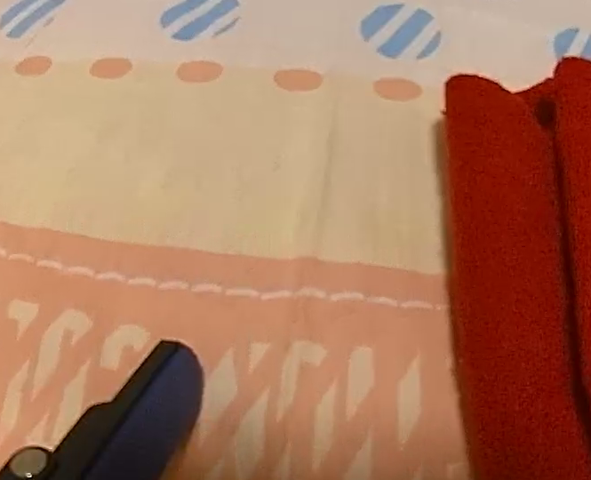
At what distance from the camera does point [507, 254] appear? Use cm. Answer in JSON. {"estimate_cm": 11.6}
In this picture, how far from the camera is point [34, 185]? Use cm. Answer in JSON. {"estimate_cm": 14.5}
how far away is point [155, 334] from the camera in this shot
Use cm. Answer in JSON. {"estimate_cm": 12.3}
